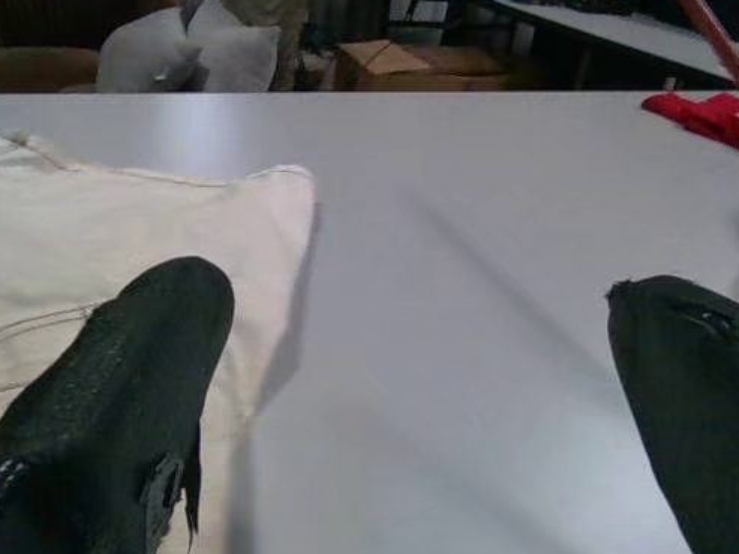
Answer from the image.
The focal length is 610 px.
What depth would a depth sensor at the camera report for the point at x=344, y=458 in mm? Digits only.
250

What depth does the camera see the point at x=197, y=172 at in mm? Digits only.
471

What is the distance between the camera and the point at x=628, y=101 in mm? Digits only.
795

